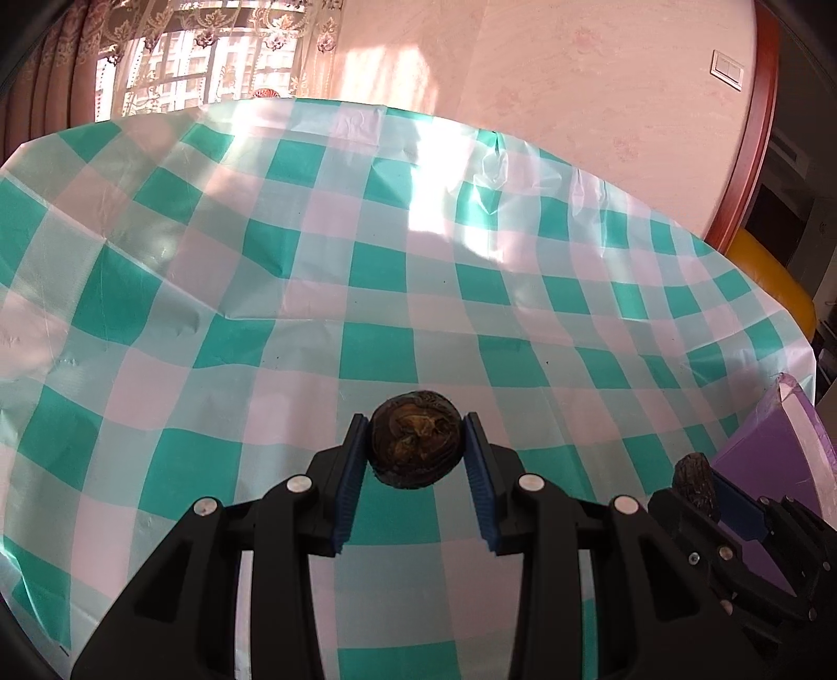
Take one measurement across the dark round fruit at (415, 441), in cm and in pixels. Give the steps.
Physical size ≈ 3.6 cm
Edge pixels: (415, 391), (415, 489)
Apparent size = 489 - 391 = 98 px
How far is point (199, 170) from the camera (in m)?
0.226
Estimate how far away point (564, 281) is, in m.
0.374
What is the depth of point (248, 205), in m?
0.270
